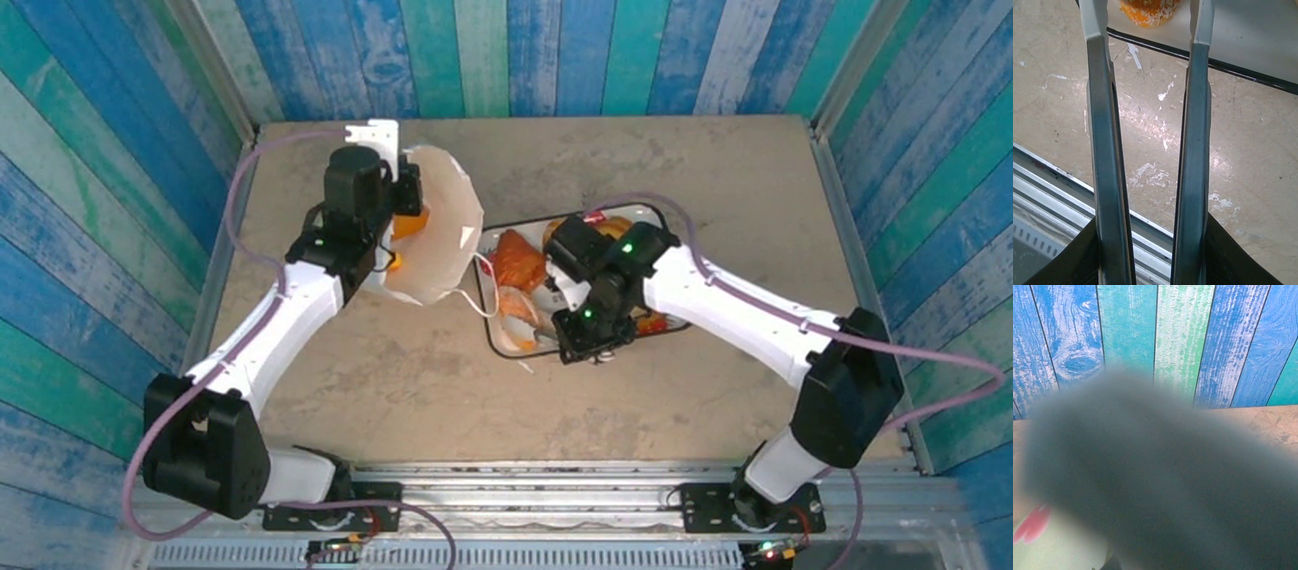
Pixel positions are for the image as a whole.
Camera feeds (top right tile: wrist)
The tray at (x=1244, y=35): still ahead of the fingertips after they advance 0.05 m in the direction they face?
A. Yes B. No
A
What is the vertical displacement of the tray at (x=1244, y=35) from the gripper axis in the tool frame?
A. 0.064 m up B. 0.064 m down
A
can u tell if the tray at (x=1244, y=35) is left or right of gripper
A. right B. left
A
